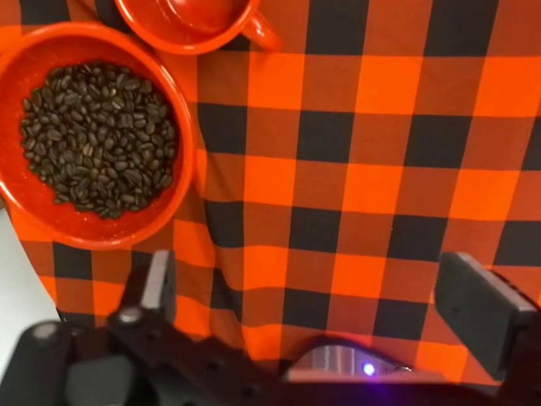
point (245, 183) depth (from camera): 0.396 metres
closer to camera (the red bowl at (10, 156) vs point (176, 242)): the red bowl at (10, 156)
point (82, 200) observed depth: 0.375 metres
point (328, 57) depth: 0.357 metres
